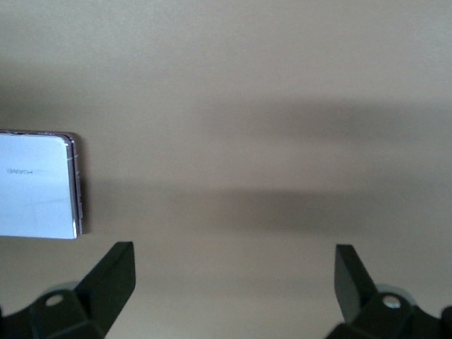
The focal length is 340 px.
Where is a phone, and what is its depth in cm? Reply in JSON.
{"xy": [27, 175], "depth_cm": 25.8}
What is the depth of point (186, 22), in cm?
25.6
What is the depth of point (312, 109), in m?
0.27
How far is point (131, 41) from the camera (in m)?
0.26
